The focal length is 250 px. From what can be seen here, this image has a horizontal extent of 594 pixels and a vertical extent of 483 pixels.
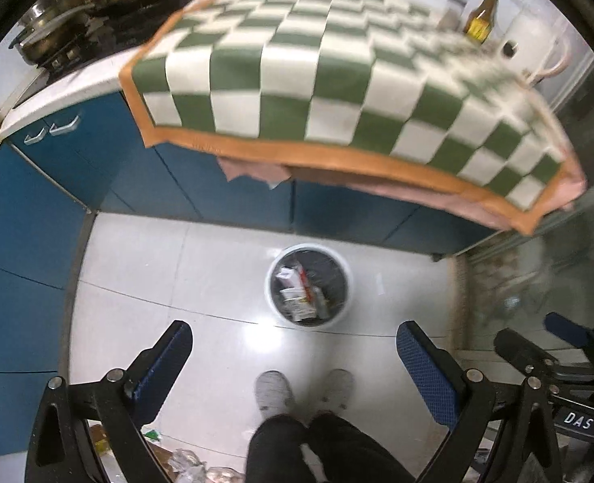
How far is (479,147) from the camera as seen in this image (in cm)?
30.6

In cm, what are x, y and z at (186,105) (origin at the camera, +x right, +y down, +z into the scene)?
(-17.0, -21.4, 32.3)

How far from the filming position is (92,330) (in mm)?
796

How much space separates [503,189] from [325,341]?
2.461 feet

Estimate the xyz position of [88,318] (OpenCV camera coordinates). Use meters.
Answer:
(-0.958, 0.342, 0.811)

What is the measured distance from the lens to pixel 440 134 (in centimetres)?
31.4

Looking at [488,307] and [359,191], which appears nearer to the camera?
[359,191]

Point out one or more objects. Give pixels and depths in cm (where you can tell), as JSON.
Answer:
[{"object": "round white trash bin", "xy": [270, 298], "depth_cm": 66.6}, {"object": "blue cabinets", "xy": [230, 189], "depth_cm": 61.3}, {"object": "bottle", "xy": [483, 11]}, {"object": "green-and-white checkered cloth", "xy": [311, 63], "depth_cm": 26.1}]

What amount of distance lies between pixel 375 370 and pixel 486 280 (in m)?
0.608

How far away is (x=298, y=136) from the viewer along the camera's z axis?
1.206 feet

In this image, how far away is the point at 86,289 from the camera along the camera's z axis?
2.809 ft

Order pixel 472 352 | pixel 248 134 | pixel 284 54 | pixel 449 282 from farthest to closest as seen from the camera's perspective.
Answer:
pixel 449 282
pixel 472 352
pixel 248 134
pixel 284 54

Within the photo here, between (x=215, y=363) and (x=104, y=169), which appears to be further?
(x=215, y=363)

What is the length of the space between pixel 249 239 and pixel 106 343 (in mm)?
801

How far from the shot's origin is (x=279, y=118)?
13.41 inches

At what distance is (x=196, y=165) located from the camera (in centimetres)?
51.5

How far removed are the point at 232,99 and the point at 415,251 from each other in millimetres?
768

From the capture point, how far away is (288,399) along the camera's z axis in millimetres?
747
